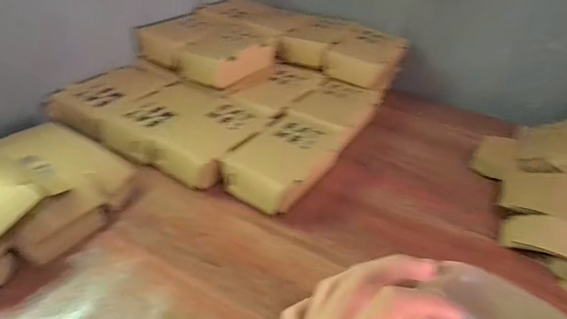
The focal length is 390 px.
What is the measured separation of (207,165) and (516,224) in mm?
360

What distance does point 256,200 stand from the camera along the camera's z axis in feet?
1.493

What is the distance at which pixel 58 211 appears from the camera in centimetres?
40.1

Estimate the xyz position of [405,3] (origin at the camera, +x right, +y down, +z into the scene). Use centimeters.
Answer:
(24.0, -30.7, 77.4)

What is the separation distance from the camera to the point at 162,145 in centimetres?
49.1

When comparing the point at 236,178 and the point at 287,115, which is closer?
the point at 236,178

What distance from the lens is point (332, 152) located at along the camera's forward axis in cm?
52.4

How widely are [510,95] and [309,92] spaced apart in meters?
0.385

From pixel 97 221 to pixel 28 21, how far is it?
0.314 meters

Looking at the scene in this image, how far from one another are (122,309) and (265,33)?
0.501 meters

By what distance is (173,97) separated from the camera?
58.8cm

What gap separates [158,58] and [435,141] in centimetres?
44.4

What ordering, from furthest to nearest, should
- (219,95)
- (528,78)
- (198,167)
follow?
(528,78), (219,95), (198,167)

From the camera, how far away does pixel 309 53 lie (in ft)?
2.220

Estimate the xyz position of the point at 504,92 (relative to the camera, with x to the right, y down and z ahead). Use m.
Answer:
(0.408, -0.124, 0.725)

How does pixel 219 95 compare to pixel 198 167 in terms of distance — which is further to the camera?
pixel 219 95

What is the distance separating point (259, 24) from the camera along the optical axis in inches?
28.21

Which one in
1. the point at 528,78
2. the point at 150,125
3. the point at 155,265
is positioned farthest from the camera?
the point at 528,78

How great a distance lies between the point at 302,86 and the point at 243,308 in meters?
0.389

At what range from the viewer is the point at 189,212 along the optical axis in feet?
1.528

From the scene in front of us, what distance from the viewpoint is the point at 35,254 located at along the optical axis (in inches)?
15.12

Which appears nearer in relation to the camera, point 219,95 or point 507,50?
point 219,95

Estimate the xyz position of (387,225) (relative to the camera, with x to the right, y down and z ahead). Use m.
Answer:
(0.124, 0.078, 0.470)
